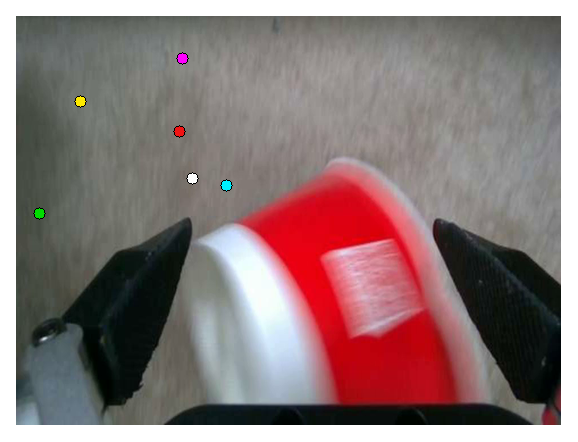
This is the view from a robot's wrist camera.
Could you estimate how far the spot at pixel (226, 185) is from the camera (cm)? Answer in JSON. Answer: {"estimate_cm": 23.1}
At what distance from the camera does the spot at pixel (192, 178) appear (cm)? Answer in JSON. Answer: {"estimate_cm": 22.9}
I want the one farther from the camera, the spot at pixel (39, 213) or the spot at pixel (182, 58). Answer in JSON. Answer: {"estimate": "spot at pixel (182, 58)"}
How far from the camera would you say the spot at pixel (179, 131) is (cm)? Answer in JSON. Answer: {"estimate_cm": 24.5}
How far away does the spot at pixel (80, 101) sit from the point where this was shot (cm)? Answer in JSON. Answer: {"estimate_cm": 24.3}
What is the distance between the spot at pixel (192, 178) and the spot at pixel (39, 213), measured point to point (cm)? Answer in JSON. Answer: {"estimate_cm": 10.8}
